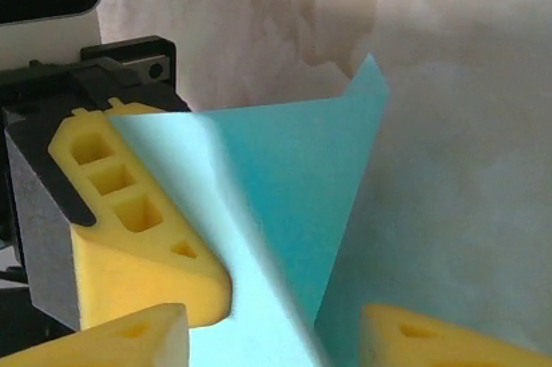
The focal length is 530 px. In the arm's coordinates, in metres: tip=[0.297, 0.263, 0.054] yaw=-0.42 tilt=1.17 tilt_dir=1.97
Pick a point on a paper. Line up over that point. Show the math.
Paper: at (263, 179)
Going straight down, the gripper lands at: (443, 315)
Error right in the picture ~ -0.015 m
Error up in the picture ~ 0.029 m
Picture right, in the arm's axes = (cos(yaw), sin(yaw)) = (cos(-0.42), sin(-0.42)) = (0.913, -0.408)
Picture up, in the arm's axes = (-sin(yaw), cos(yaw)) = (0.408, 0.913)
Move = error right * picture right + error up * picture up = -0.015 * (0.913, -0.408) + 0.029 * (0.408, 0.913) = (-0.002, 0.033) m
Goal = tip + move = (0.297, 0.263) + (-0.002, 0.033) = (0.295, 0.296) m
Distance to move = sqrt((-0.002)**2 + 0.033**2) = 0.033 m
Already lined up (within 0.02 m)? 0.033 >= 0.02, so no
